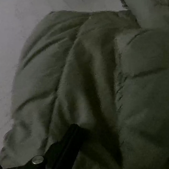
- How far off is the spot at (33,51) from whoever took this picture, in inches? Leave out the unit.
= 6.4
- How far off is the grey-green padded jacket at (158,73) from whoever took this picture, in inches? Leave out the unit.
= 4.7
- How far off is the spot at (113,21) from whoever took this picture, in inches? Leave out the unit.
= 7.0
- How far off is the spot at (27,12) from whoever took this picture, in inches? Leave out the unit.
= 11.9
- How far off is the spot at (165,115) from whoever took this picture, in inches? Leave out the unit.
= 4.2
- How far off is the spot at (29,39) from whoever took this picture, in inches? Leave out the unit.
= 7.1
